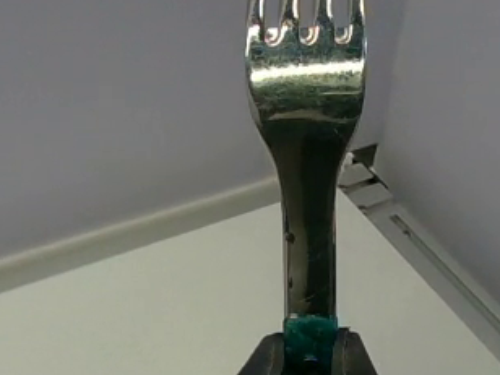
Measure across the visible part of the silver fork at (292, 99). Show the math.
True size: about 2.4 cm
Edge pixels: (250, 99), (362, 99)
Size in pixels = 362 - 250 = 112 px
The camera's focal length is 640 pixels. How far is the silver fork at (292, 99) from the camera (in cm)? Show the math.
Distance = focal length * true size / size in pixels = 640 * 2.4 / 112 = 13.7 cm
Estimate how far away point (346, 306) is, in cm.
42.7
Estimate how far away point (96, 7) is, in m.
0.36
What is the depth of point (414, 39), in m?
0.48
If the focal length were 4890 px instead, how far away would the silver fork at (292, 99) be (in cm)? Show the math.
Distance = focal length * true size / size in pixels = 4890 * 2.4 / 112 = 104.8 cm
